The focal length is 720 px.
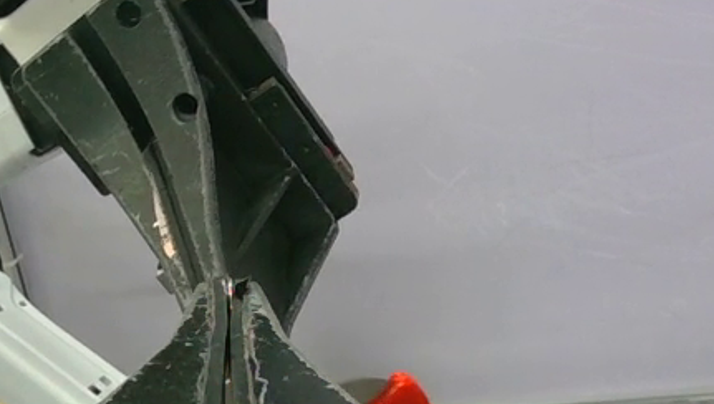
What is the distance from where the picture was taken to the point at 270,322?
0.116m

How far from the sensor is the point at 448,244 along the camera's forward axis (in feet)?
2.350

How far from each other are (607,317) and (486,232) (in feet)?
0.484

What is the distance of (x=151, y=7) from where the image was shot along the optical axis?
0.643 ft

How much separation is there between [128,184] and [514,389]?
2.109 ft

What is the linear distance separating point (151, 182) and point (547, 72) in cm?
53.5

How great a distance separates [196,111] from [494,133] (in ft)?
1.695

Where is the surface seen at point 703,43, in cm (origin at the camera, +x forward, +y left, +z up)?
(66.4, -28.8, 13.4)

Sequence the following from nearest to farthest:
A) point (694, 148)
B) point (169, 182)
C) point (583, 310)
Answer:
point (169, 182)
point (694, 148)
point (583, 310)

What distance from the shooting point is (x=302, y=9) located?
64.4cm

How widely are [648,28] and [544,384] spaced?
35.4cm

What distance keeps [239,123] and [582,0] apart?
509 mm

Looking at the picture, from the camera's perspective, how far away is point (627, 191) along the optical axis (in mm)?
703

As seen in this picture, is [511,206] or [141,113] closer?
[141,113]

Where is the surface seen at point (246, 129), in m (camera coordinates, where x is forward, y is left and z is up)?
(0.217, 0.034, 0.022)

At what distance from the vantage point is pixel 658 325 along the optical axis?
74.5cm

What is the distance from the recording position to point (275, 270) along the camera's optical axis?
0.211 metres

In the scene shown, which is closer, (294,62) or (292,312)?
(292,312)

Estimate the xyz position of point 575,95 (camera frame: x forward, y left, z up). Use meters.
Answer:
(0.675, -0.189, 0.094)

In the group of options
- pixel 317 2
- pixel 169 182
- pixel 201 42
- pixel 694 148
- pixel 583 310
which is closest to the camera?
pixel 169 182

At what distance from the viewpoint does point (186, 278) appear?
0.589ft

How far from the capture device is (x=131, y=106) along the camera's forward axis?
0.200 meters

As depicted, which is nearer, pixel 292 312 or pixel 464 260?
pixel 292 312
